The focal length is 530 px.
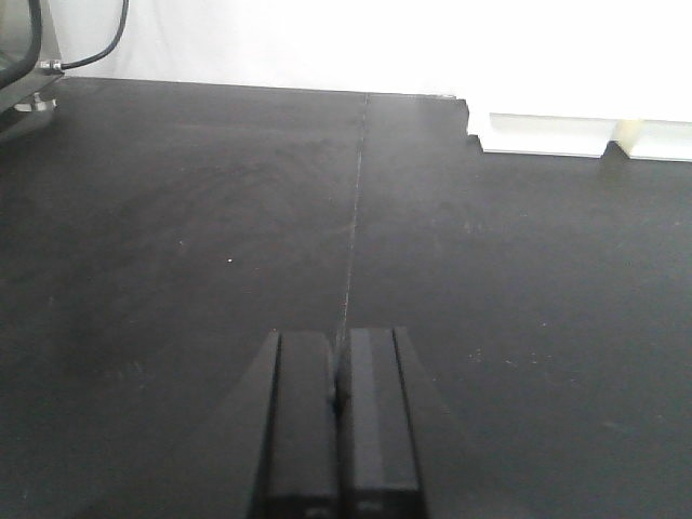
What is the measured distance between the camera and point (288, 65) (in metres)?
0.78

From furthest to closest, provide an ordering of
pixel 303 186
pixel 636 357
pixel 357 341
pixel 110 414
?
1. pixel 303 186
2. pixel 636 357
3. pixel 110 414
4. pixel 357 341

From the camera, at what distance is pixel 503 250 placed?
433 millimetres

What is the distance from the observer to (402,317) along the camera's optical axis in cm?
35.9

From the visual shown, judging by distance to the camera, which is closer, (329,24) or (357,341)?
(357,341)

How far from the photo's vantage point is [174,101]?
0.72m

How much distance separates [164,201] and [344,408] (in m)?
0.43

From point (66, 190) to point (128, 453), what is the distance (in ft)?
1.02

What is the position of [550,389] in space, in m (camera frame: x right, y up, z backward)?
(0.125, -0.090, -0.311)

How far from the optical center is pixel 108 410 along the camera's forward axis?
291 mm

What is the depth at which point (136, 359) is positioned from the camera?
0.32 metres

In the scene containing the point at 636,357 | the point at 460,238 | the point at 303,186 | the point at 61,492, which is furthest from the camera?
the point at 303,186

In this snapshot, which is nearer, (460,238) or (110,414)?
(110,414)

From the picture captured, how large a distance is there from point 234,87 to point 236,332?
52.5 centimetres

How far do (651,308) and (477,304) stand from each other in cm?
12.4

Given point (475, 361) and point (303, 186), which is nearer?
point (475, 361)

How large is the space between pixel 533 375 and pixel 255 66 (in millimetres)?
619

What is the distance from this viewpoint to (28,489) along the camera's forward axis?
25.2 centimetres

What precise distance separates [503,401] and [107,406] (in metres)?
0.22

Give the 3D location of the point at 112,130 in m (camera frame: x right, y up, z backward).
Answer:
(-0.260, 0.123, -0.628)

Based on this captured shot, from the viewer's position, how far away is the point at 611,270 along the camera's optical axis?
414 mm

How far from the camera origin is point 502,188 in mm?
525

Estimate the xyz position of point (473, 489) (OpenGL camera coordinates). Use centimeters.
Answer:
(1.7, -3.1, -6.6)
